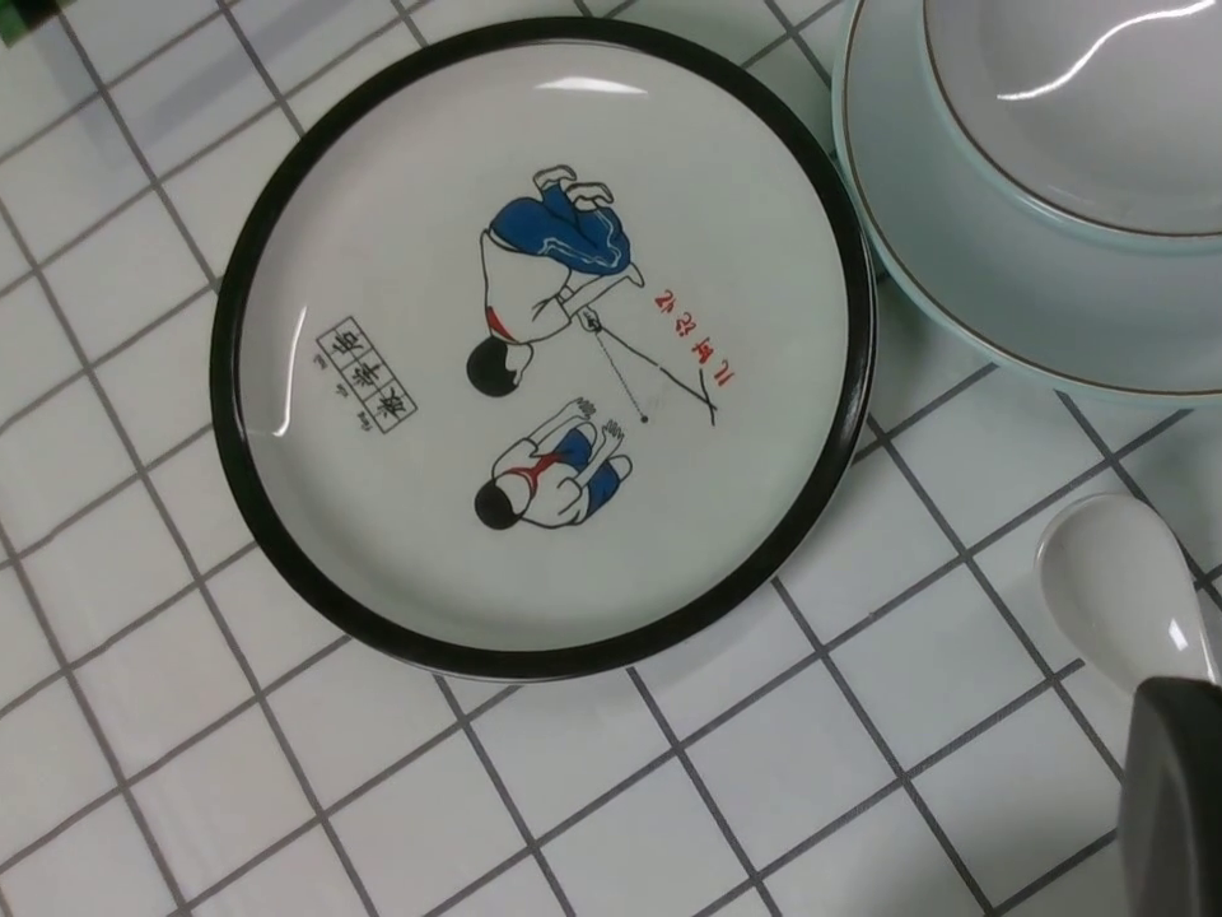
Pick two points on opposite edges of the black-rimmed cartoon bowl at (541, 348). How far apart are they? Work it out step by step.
True span ≈ 18.5 cm
Opposite edges: (217, 314), (868, 383)
Apparent span = sqrt((868 - 217)^2 + (383 - 314)^2) = 655 px
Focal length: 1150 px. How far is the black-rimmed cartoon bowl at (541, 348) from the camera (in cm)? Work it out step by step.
Distance from the camera = focal length * true span / apparent span = 1150 * 18.5 / 655 = 32.5 cm
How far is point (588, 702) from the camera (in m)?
0.318
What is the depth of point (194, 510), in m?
0.342
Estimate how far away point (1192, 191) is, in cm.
31.3
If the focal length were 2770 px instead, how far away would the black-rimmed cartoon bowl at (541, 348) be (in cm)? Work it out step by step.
Distance from the camera = focal length * true span / apparent span = 2770 * 18.5 / 655 = 78.2 cm
